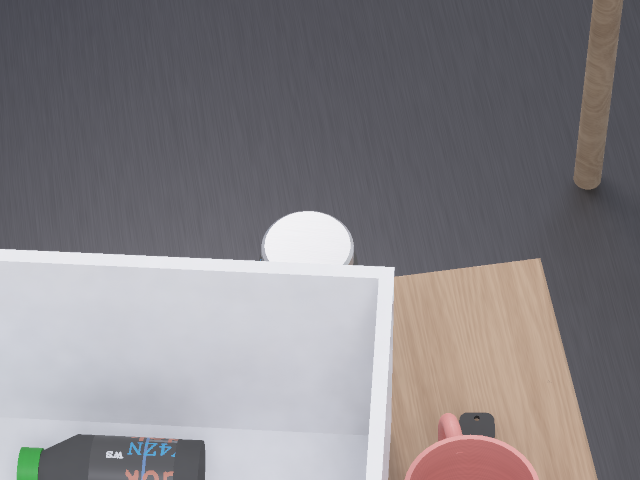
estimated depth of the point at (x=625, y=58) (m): 2.64
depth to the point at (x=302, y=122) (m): 2.59
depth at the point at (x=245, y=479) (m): 1.56
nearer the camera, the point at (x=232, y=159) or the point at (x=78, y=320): point at (x=78, y=320)
